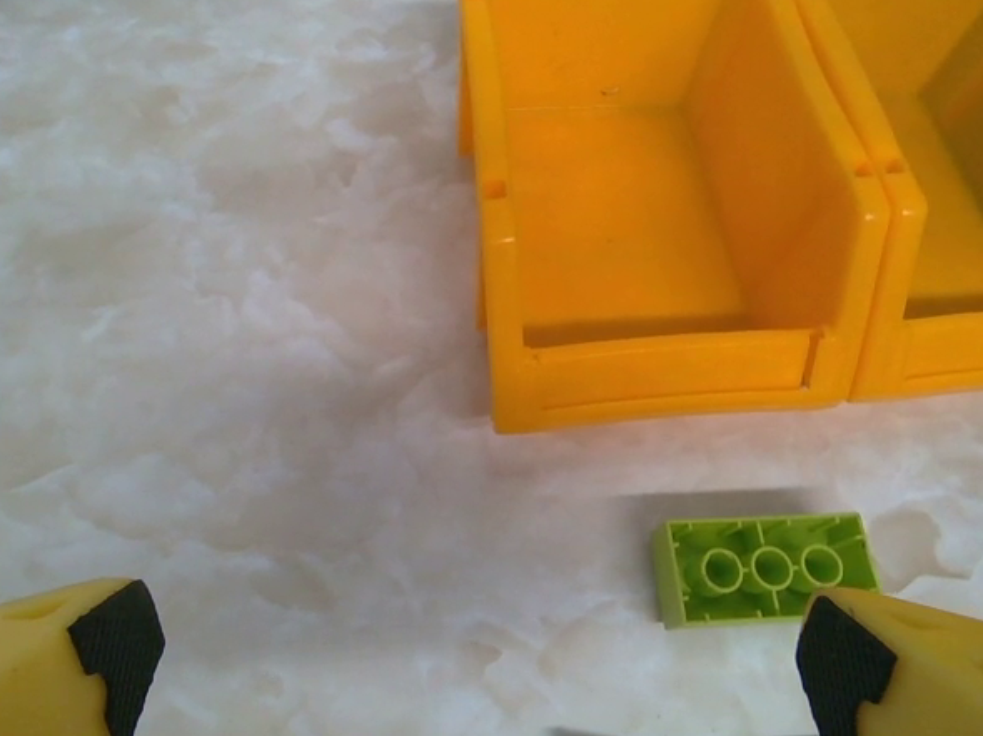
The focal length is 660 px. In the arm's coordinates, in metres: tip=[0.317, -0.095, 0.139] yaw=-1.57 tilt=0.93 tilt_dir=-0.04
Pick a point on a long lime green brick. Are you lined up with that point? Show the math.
Long lime green brick: at (725, 571)
Going straight down, the gripper lands at: (451, 670)
Offset right in the image ≈ 0.085 m
Offset up in the image ≈ 0.029 m
Image right, in the arm's axes = (cos(yaw), sin(yaw)) = (cos(-1.57), sin(-1.57)) = (0.001, -1.000)
Image up, in the arm's axes = (-sin(yaw), cos(yaw)) = (1.000, 0.001)
Move = offset right × image right + offset up × image up = 0.085 × (0.001, -1.000) + 0.029 × (1.000, 0.001) = (0.029, -0.085) m
New position = tip + move = (0.317, -0.095) + (0.029, -0.085) = (0.346, -0.180) m
Length of the move = √(0.029² + (-0.085)²) = 0.090 m
Lined up (within 0.02 m)? 0.090 ≥ 0.02, so no
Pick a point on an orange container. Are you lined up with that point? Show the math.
Orange container: at (685, 209)
Going straight down, the gripper lands at: (451, 670)
Offset right in the image ≈ 0.097 m
Offset up in the image ≈ 0.185 m
Image right, in the arm's axes = (cos(yaw), sin(yaw)) = (cos(-1.57), sin(-1.57)) = (0.001, -1.000)
Image up, in the arm's axes = (-sin(yaw), cos(yaw)) = (1.000, 0.001)
Move = offset right × image right + offset up × image up = 0.097 × (0.001, -1.000) + 0.185 × (1.000, 0.001) = (0.185, -0.097) m
New position = tip + move = (0.317, -0.095) + (0.185, -0.097) = (0.502, -0.192) m
Length of the move = √(0.185² + (-0.097)²) = 0.209 m
Lined up (within 0.02 m)? 0.209 ≥ 0.02, so no
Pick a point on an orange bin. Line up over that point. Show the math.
Orange bin: at (913, 45)
Going straight down, the gripper lands at: (451, 670)
Offset right in the image ≈ 0.202 m
Offset up in the image ≈ 0.258 m
Image right, in the arm's axes = (cos(yaw), sin(yaw)) = (cos(-1.57), sin(-1.57)) = (0.001, -1.000)
Image up, in the arm's axes = (-sin(yaw), cos(yaw)) = (1.000, 0.001)
Move = offset right × image right + offset up × image up = 0.202 × (0.001, -1.000) + 0.258 × (1.000, 0.001) = (0.258, -0.202) m
New position = tip + move = (0.317, -0.095) + (0.258, -0.202) = (0.575, -0.297) m
Length of the move = √(0.258² + (-0.202)²) = 0.328 m
Lined up before the move (within 0.02 m)? 0.328 ≥ 0.02, so no
